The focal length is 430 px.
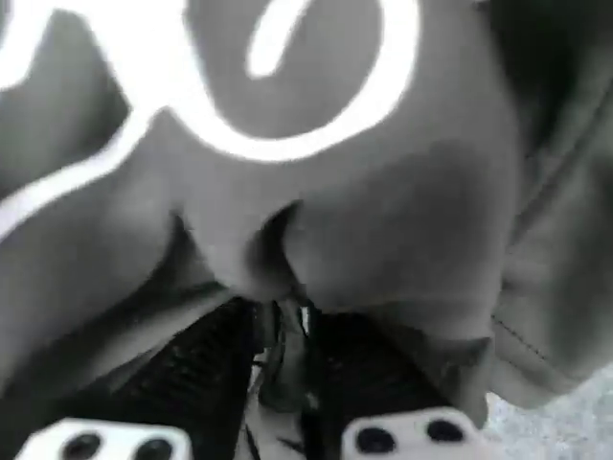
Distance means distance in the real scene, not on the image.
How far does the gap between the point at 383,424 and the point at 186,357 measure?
0.148 ft

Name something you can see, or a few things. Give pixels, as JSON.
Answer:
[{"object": "dark shirt", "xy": [383, 212]}]

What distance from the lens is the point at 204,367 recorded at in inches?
3.71

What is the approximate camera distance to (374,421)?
0.246 feet

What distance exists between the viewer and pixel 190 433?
0.252 feet

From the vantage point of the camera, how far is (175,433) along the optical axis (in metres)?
0.072

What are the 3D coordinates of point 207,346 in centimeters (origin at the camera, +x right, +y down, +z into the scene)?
(-2.0, 2.8, 10.1)

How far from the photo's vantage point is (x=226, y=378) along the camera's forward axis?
0.093 meters

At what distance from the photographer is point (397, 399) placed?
0.084 meters

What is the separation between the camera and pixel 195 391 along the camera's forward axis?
87 millimetres

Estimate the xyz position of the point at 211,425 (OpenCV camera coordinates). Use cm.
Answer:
(-1.6, 3.7, 8.1)

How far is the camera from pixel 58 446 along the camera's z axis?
0.069 metres

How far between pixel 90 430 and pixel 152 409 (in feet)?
0.039
